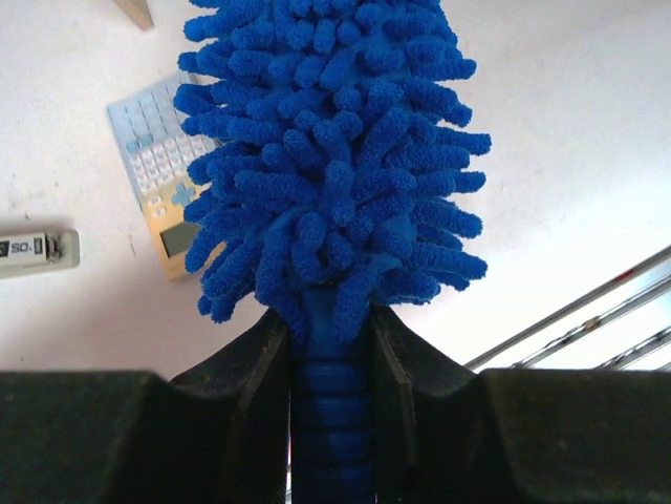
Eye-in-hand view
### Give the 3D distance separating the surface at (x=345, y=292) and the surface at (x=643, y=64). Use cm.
About 32.5 centimetres.

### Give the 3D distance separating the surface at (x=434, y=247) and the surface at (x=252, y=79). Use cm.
About 7.7 centimetres.

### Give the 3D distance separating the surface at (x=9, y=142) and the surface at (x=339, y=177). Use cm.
About 40.7 centimetres.

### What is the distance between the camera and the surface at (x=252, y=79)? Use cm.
About 12.8 centimetres.

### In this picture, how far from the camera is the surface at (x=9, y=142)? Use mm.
About 376 millimetres.

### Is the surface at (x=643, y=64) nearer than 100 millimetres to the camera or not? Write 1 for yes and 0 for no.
0

